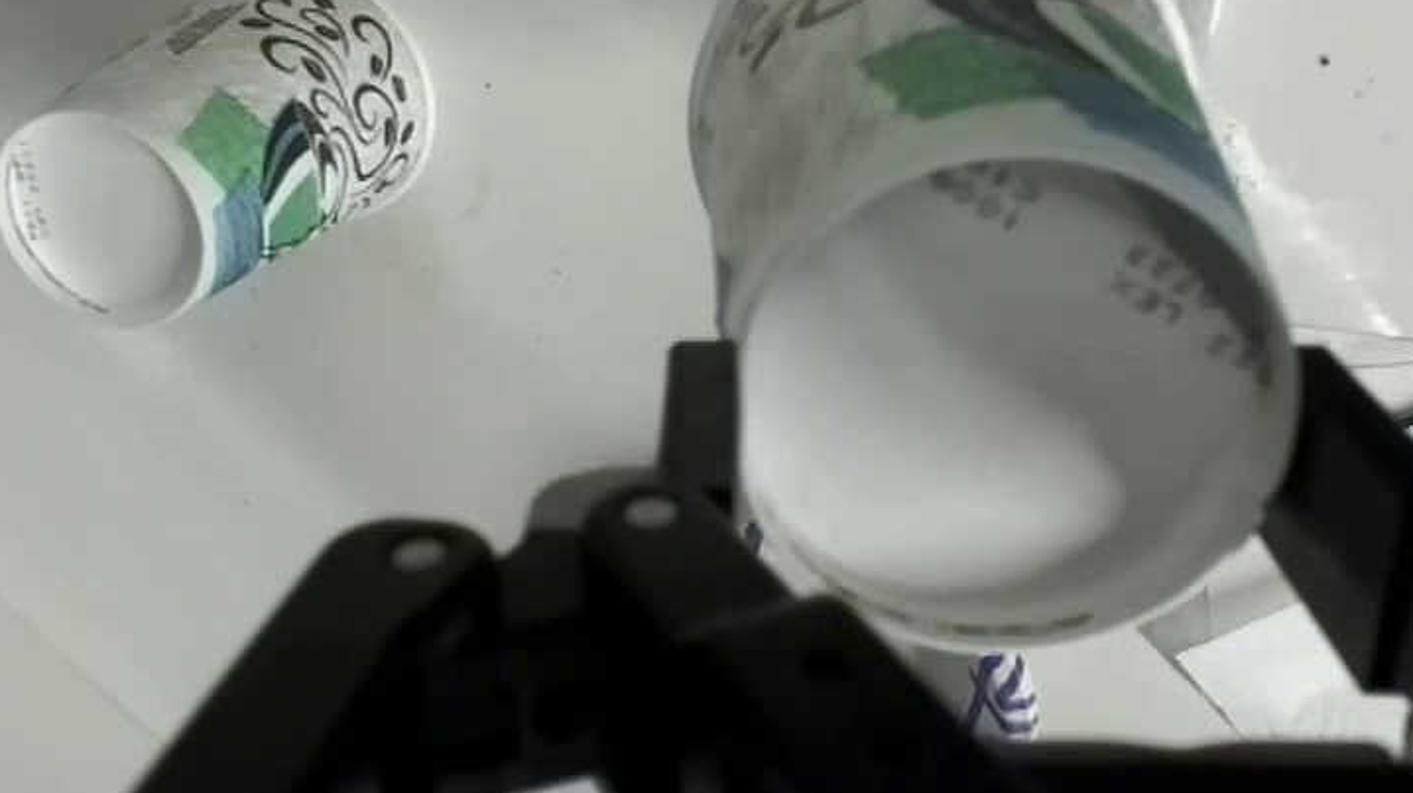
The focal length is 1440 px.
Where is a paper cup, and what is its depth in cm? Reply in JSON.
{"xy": [239, 136], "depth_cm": 37.2}
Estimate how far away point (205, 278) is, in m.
0.367
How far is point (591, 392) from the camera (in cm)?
49.1
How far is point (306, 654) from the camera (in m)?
0.104
